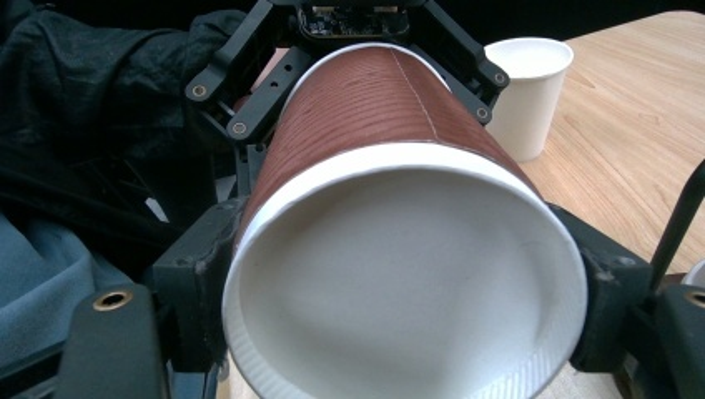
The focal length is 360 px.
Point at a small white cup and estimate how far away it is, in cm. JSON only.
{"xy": [534, 92], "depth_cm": 28.2}
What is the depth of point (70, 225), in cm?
27.0
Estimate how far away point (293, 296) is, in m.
0.069
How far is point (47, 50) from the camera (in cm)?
26.4
